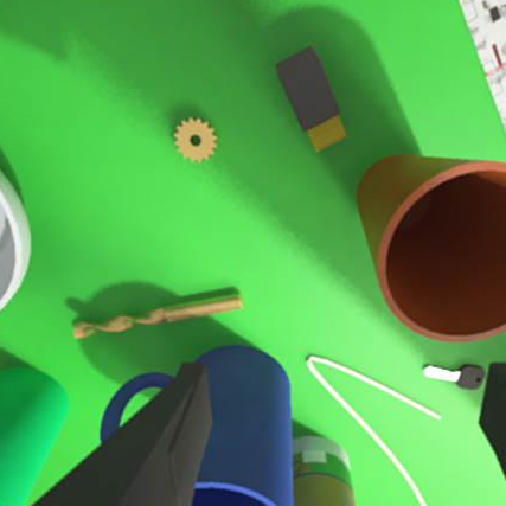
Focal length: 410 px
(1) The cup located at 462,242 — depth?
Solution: 0.21 meters
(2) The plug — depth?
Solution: 0.22 meters
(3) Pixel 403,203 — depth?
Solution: 0.14 meters
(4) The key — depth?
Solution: 0.30 meters
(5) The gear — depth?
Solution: 0.23 meters
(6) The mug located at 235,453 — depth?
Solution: 0.20 meters
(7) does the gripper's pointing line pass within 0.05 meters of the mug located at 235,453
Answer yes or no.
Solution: no
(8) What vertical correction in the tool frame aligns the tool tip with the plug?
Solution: 0.07 meters up
